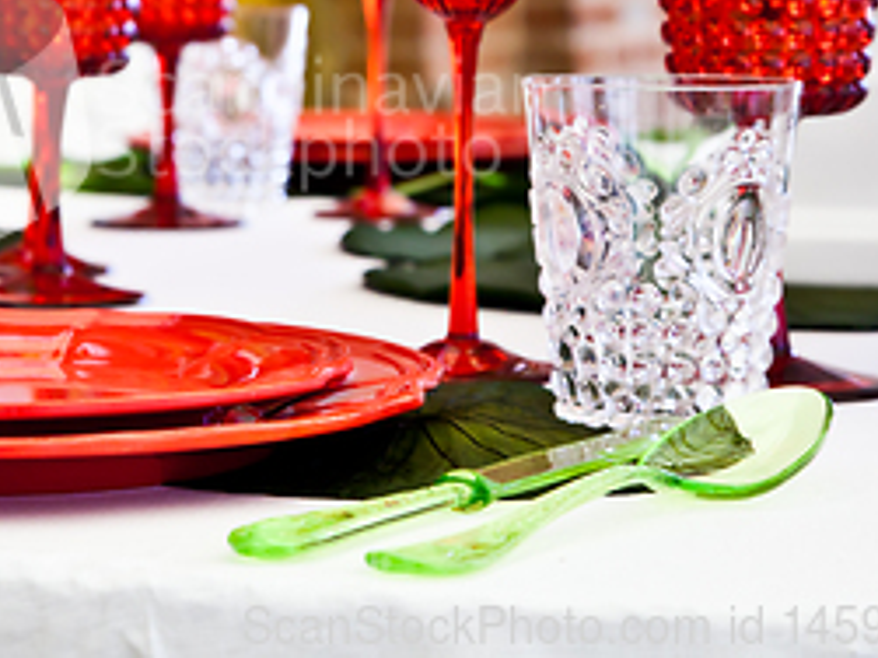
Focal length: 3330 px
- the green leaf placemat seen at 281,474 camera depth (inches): 37.9
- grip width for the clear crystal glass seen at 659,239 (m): 0.076
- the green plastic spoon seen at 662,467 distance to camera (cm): 95.2
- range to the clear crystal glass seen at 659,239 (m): 1.026
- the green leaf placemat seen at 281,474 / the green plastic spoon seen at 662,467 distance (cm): 10.9
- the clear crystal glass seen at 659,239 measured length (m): 0.107
